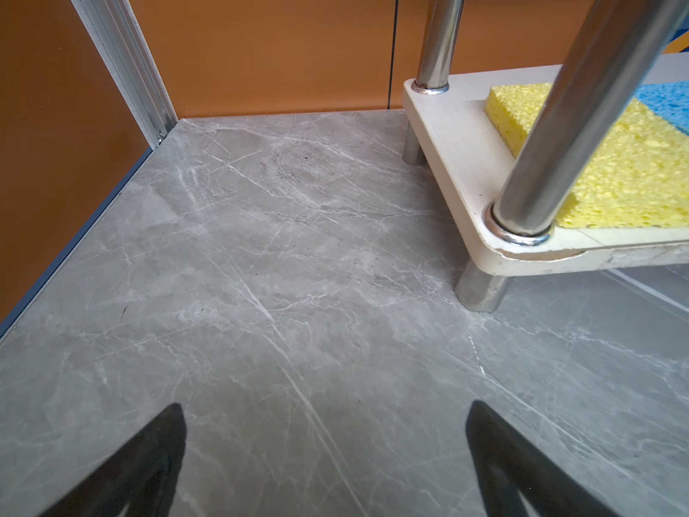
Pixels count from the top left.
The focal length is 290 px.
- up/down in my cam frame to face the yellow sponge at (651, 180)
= up
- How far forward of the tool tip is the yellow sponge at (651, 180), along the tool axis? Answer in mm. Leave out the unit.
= 67
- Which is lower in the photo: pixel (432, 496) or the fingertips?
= pixel (432, 496)
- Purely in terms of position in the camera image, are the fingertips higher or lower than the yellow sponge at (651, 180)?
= lower
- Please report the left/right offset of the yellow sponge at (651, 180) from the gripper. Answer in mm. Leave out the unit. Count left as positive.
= -148
